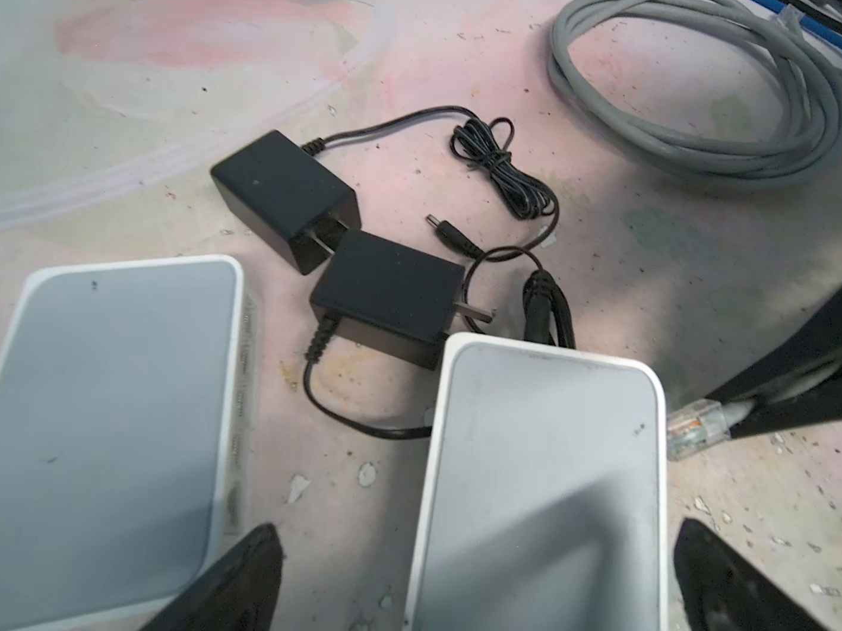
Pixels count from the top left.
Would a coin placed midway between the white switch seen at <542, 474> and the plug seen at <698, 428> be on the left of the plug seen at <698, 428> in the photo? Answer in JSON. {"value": "yes"}
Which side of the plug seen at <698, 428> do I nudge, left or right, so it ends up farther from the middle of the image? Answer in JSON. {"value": "left"}
